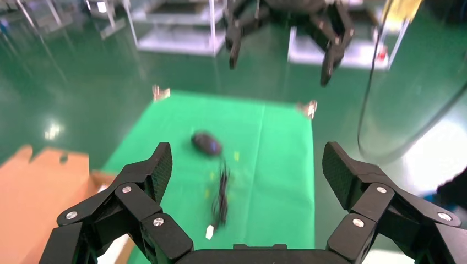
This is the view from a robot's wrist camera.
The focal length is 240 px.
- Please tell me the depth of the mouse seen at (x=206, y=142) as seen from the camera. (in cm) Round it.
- About 68 cm.
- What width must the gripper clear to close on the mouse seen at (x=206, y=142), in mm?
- 56 mm
